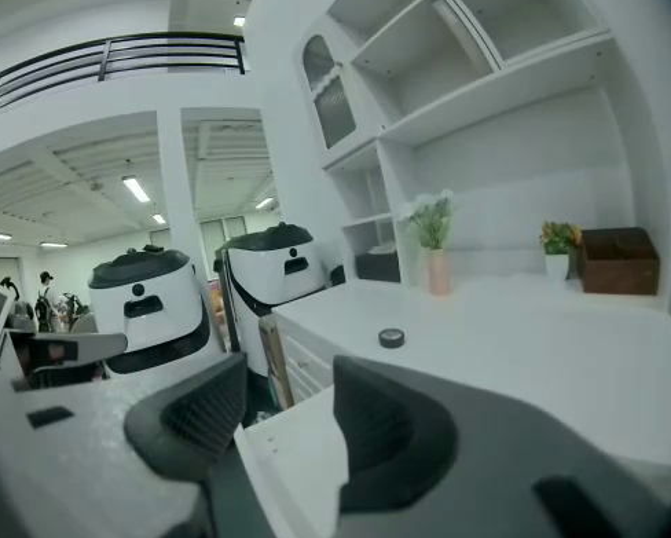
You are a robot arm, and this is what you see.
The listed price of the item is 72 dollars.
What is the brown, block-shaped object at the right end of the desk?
It appears to be a wooden box.
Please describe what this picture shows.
The picture shows a robotic gripper in front of a white desk with shelving and decorative items, with large white and black machines standing nearby in an indoor space.
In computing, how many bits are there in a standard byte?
Eight bits
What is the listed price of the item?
The listed price is 72 dollars.
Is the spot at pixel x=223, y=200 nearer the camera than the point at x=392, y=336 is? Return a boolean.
false
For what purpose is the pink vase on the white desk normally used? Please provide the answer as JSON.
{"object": "vase", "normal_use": "holding and displaying flowers"}
